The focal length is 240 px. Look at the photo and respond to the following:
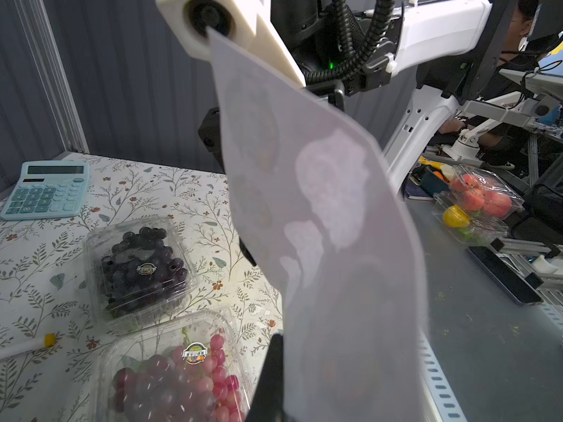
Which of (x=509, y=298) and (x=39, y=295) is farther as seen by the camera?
(x=509, y=298)

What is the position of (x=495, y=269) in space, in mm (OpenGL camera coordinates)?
(542, -138, -596)

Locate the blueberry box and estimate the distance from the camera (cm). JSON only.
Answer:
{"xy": [142, 266], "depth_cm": 35.0}

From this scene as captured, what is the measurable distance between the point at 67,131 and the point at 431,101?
0.90 meters

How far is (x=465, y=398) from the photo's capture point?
0.36 metres

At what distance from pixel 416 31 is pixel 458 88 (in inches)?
6.18

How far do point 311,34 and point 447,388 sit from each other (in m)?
0.49

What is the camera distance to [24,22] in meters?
0.53

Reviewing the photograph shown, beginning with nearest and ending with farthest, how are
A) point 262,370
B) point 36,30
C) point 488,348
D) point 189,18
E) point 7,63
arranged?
point 262,370, point 189,18, point 488,348, point 7,63, point 36,30

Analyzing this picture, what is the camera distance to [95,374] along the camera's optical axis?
0.30 metres

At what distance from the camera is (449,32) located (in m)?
0.28

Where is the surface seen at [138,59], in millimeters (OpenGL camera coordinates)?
(-362, 358, -597)

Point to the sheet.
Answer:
(328,226)

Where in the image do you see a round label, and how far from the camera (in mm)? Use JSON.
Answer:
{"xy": [195, 353], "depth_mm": 258}

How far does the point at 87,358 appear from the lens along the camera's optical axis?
313 millimetres

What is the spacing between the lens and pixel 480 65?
1.068 ft

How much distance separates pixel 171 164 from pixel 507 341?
3.045ft

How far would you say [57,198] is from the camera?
489mm

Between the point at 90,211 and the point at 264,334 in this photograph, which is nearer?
the point at 264,334

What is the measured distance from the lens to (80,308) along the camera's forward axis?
358 mm
